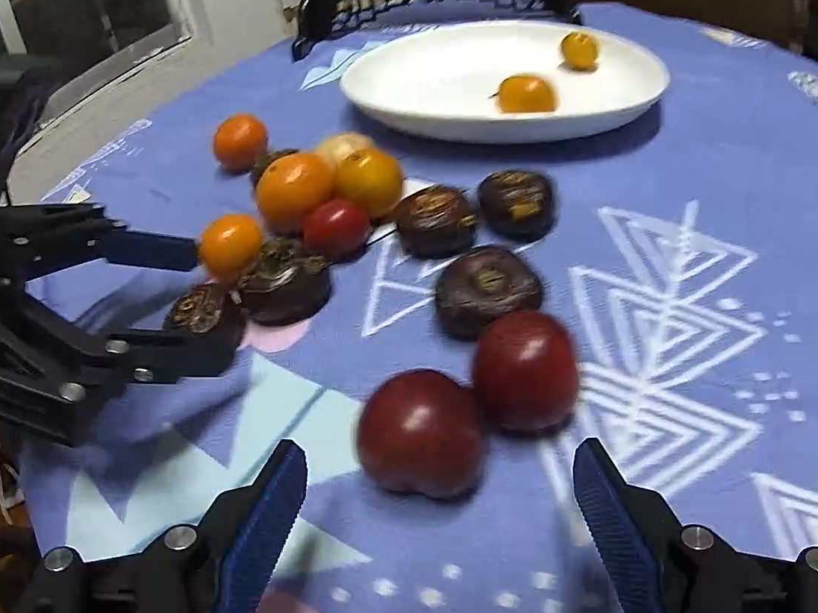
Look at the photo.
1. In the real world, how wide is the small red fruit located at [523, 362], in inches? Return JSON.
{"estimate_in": 1.3}
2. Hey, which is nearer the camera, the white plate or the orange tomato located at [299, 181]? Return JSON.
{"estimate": "orange tomato"}
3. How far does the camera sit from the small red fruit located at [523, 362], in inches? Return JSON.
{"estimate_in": 5.3}
